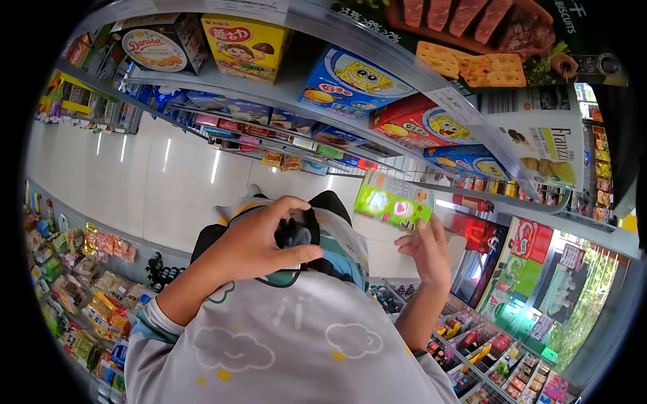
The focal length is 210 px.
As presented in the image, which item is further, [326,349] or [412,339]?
[412,339]

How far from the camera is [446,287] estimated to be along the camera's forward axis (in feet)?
1.09

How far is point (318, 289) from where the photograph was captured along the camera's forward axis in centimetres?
26.2

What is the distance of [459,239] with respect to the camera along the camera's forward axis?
1532 millimetres

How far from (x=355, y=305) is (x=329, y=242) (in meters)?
0.13

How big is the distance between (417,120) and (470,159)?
12.3 cm

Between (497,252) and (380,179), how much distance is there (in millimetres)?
2238

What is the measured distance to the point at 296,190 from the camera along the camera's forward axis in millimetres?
1398

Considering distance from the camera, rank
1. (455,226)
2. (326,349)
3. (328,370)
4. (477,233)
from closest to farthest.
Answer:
(328,370)
(326,349)
(477,233)
(455,226)

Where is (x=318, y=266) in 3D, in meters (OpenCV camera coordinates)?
(-0.031, 0.099, 0.307)

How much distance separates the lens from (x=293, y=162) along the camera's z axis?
1.13 meters

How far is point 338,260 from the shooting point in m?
0.35

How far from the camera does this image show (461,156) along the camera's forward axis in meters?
0.28

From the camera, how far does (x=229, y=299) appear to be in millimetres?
223

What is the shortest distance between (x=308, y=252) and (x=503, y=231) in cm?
231.8

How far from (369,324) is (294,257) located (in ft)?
0.43

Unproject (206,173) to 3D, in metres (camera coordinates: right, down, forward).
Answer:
(-1.594, -0.355, 2.097)

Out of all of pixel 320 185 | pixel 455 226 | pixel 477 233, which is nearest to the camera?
pixel 320 185

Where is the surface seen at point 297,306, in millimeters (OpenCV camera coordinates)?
(-53, 133, 238)

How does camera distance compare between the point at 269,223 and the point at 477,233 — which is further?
the point at 477,233

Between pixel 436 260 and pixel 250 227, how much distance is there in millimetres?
300

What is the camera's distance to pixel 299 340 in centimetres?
19.5

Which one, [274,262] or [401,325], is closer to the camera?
[274,262]
